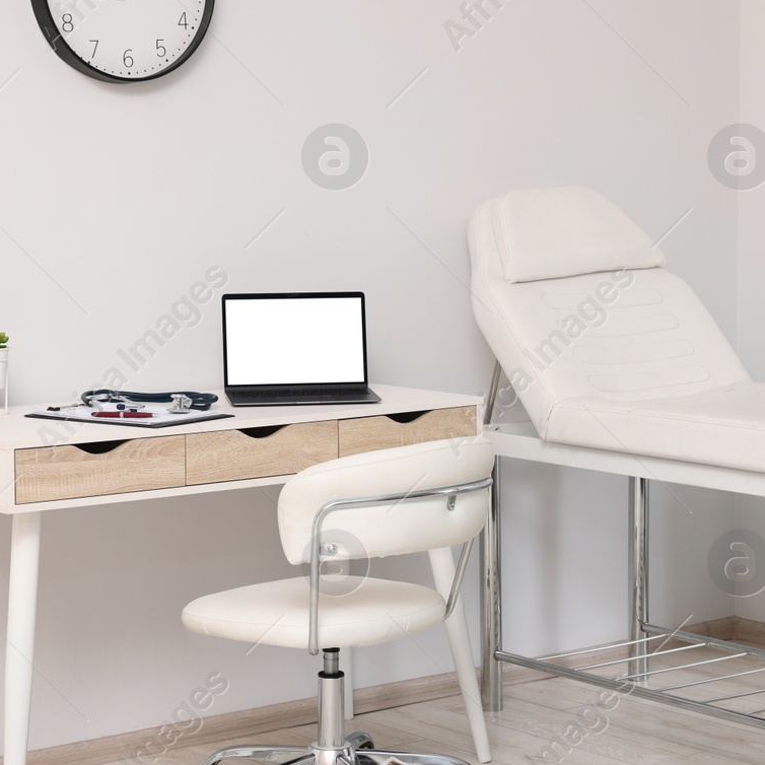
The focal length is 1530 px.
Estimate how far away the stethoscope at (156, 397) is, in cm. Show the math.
Endpoints: (82, 393), (217, 401)
Physical span ≈ 26.6 cm
Apparent span = √((217 − 82)² + (401 − 393)²) = 135 px
Distance = focal length × physical span / apparent span = 1530 × 26.6 / 135 = 301.5 cm
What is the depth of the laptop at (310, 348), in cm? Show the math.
Endpoints: (223, 348), (366, 348)
Physical span ≈ 31.1 cm
Apparent span = 366 − 223 = 143 px
Distance = focal length × physical span / apparent span = 1530 × 31.1 / 143 = 332.7 cm
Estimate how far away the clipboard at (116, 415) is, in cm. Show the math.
Endpoints: (44, 409), (231, 417)
Physical span ≈ 34.9 cm
Apparent span = √((231 − 44)² + (417 − 409)²) = 187 px
Distance = focal length × physical span / apparent span = 1530 × 34.9 / 187 = 285.5 cm
